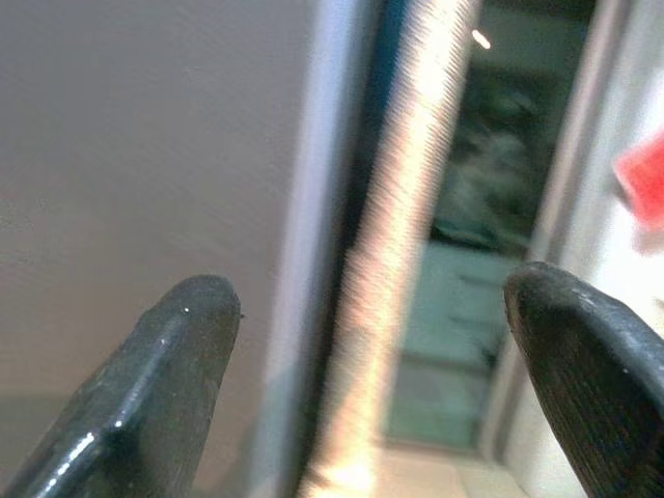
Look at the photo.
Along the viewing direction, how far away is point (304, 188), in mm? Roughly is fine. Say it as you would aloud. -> one hundred thirty-four millimetres
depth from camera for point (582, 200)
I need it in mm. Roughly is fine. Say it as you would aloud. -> one thousand one hundred fifty-five millimetres
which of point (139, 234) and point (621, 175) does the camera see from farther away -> point (621, 175)
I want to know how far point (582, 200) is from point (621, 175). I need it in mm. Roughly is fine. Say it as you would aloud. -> one hundred thirty-nine millimetres
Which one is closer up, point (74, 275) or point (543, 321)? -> point (543, 321)
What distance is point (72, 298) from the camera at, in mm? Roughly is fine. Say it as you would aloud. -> one hundred thirty-eight millimetres
